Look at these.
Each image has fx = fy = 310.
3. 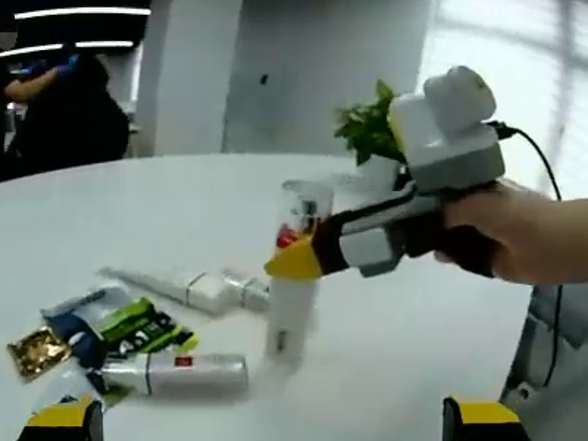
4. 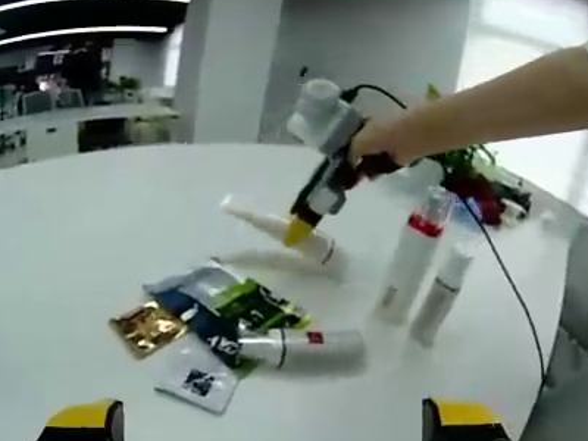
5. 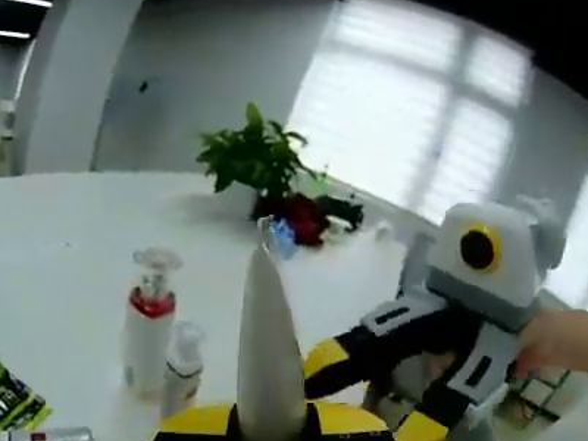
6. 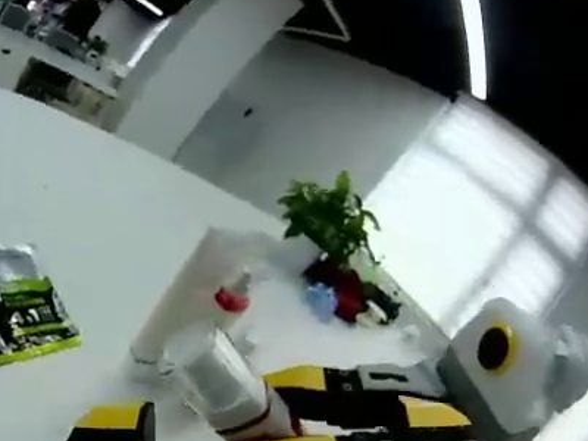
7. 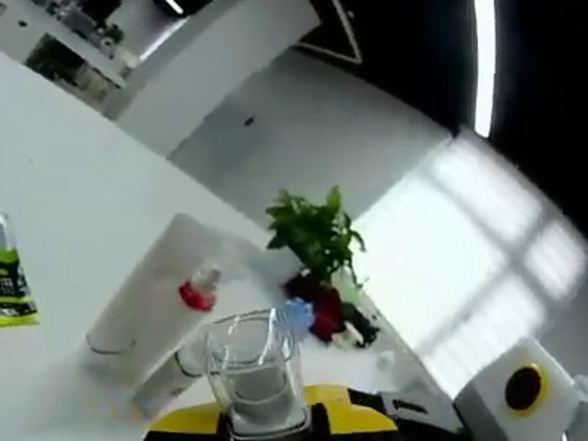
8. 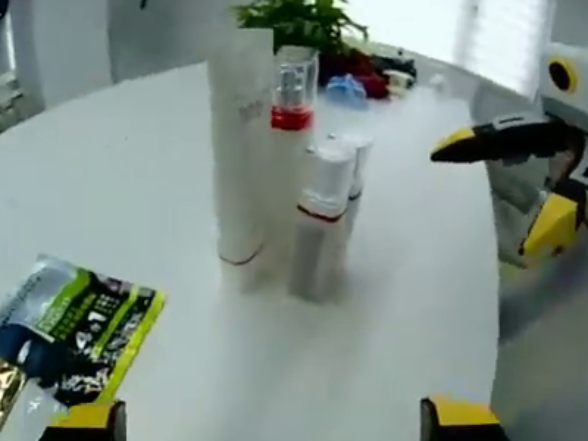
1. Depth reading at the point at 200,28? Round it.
2.3 metres from the camera.
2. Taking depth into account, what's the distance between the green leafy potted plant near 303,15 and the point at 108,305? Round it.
It comes to 0.9 metres.
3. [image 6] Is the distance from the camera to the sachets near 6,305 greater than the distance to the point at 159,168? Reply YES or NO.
NO
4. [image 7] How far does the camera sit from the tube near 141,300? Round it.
0.2 metres or so.
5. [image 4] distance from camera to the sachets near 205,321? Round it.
It's 0.3 metres away.
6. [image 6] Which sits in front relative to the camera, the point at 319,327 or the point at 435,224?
The closer one is the point at 319,327.
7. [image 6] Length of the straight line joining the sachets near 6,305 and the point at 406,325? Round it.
Close to 2.0 metres.
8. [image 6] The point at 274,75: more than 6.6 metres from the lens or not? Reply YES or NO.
NO
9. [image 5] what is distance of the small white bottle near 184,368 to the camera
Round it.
Around 0.2 metres.
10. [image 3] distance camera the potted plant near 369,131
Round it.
1.0 metres.
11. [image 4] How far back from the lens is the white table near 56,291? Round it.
It's 0.3 metres away.
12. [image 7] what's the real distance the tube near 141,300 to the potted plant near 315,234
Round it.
That's roughly 0.9 metres.
